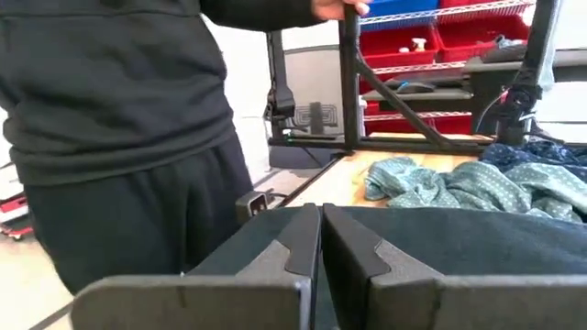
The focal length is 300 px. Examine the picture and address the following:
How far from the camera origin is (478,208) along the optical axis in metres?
0.35

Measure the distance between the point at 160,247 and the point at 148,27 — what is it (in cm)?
27.3

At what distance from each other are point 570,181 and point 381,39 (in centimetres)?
227.3

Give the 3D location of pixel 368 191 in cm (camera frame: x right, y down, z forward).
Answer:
(12.8, 4.5, 51.4)

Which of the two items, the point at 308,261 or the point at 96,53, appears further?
the point at 96,53

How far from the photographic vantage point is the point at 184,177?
1.299 feet

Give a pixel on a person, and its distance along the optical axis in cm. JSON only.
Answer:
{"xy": [119, 119], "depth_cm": 33.4}

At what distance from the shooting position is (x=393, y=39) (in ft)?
7.62

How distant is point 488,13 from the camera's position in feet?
7.02

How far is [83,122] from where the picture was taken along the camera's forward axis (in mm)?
321

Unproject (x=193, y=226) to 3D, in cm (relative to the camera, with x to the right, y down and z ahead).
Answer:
(-14.2, 8.8, 42.3)

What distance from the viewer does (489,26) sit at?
216.9cm

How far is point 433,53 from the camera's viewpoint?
217.3 centimetres

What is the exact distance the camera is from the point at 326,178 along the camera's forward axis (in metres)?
0.62

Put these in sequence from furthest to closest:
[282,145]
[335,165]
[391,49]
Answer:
[391,49] > [282,145] > [335,165]

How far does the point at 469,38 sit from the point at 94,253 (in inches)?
104.19

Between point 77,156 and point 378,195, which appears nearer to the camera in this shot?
point 77,156

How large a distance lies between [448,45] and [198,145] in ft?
7.92
